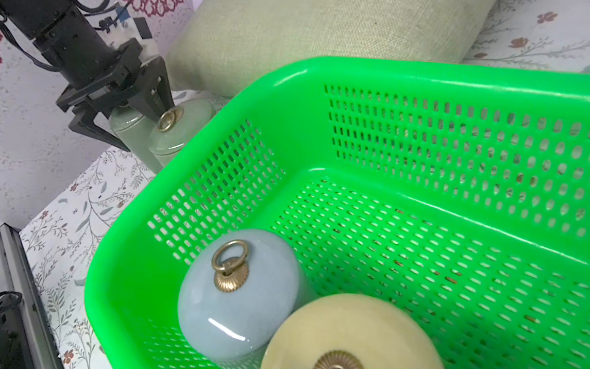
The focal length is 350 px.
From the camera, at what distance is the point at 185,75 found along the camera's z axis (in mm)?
485

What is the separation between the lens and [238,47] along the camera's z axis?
0.396 meters

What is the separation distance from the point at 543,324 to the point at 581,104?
11.6 centimetres

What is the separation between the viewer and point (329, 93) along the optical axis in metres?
0.312

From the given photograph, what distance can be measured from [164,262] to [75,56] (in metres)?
0.208

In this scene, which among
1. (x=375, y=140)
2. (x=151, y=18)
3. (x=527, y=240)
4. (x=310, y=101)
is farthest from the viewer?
(x=151, y=18)

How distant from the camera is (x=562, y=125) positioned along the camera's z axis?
0.209 m

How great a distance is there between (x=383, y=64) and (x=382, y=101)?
2.4cm

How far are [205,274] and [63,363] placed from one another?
254mm

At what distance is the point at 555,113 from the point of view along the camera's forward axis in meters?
0.208

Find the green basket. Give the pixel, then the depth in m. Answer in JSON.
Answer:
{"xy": [454, 75], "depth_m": 0.240}

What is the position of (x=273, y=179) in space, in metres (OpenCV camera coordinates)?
(-0.024, -0.004, 0.354)

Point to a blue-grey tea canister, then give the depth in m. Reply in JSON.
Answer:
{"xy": [240, 294], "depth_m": 0.186}

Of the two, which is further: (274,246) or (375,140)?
(375,140)

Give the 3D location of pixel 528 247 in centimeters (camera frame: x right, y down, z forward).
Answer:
(15.3, 4.1, 25.2)

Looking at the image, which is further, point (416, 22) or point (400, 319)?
point (416, 22)

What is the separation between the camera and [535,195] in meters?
0.236

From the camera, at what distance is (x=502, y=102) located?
22.3cm

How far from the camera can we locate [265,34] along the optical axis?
0.370 meters
